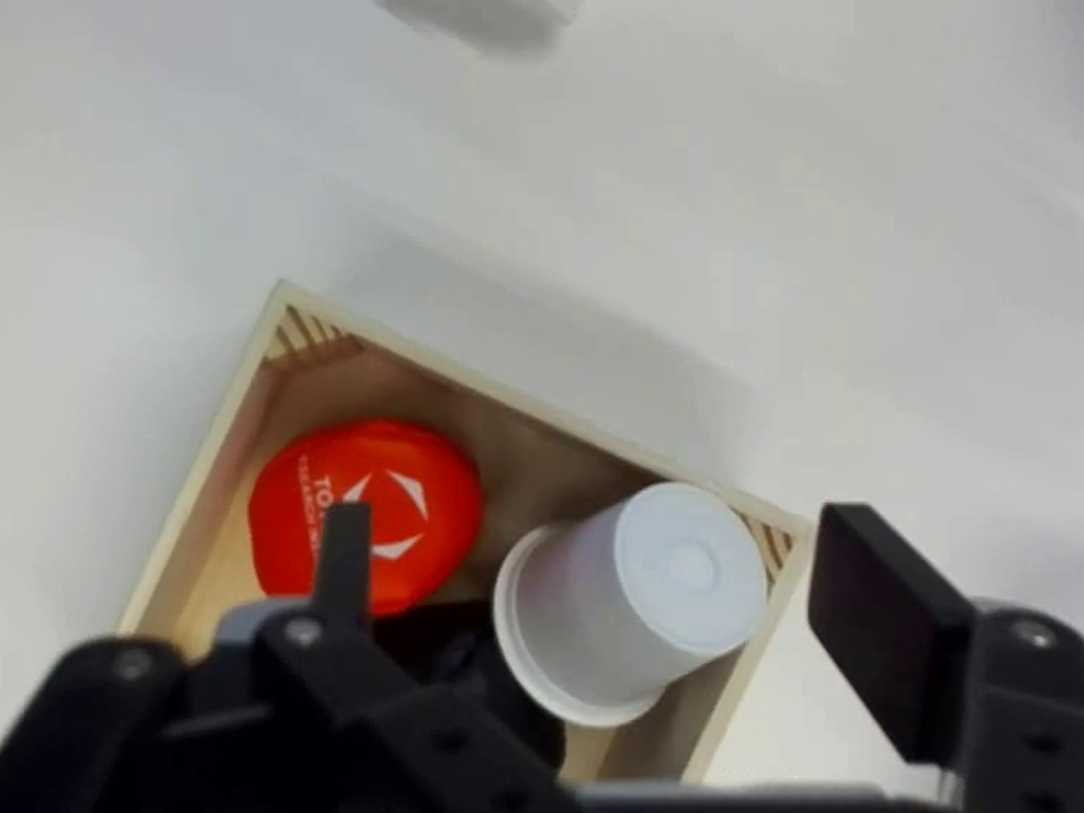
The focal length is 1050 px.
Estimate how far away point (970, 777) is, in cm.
8.9
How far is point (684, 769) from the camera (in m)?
0.24
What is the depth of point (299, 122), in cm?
29.6
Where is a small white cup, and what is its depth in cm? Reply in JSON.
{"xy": [635, 600], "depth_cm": 20.3}
